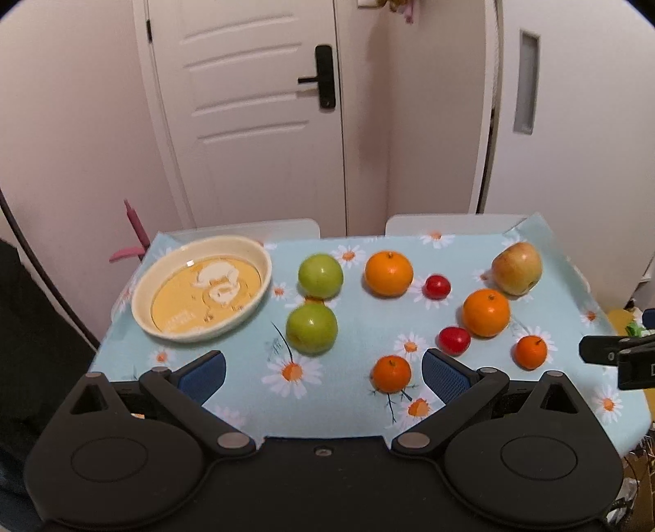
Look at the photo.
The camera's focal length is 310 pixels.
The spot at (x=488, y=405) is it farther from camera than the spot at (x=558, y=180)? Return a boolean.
False
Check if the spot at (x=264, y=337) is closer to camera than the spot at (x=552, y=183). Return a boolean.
True
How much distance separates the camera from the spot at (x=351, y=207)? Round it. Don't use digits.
One hundred thirty-nine centimetres
